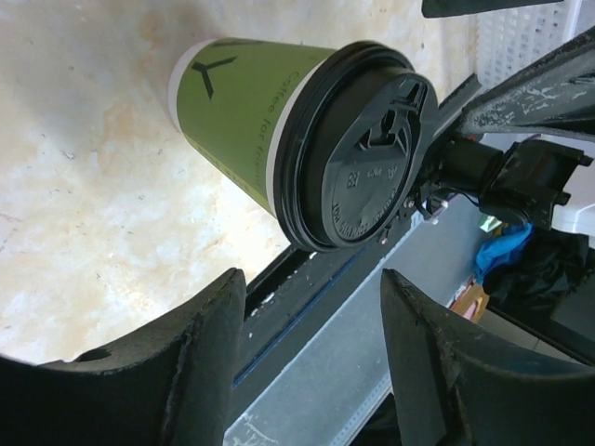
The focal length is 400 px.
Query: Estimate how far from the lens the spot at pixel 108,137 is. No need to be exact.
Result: Its depth is about 205 millimeters.
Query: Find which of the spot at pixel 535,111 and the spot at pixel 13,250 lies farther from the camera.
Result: It's the spot at pixel 13,250.
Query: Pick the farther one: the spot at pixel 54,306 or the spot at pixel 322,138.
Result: The spot at pixel 54,306 lies farther out.
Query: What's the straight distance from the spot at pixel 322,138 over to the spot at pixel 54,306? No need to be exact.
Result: roughly 183 millimeters
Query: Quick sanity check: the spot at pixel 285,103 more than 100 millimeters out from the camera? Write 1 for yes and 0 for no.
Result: 1
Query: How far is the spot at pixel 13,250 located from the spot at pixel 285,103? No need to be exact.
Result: roughly 154 millimeters
